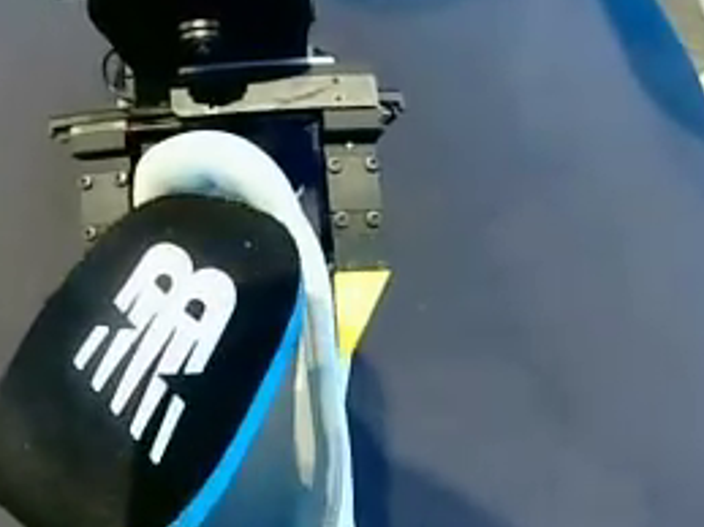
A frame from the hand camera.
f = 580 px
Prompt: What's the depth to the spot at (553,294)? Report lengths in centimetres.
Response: About 27.7 cm.

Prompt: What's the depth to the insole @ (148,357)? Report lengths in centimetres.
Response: About 10.8 cm.

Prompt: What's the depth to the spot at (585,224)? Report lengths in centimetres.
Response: About 29.4 cm.

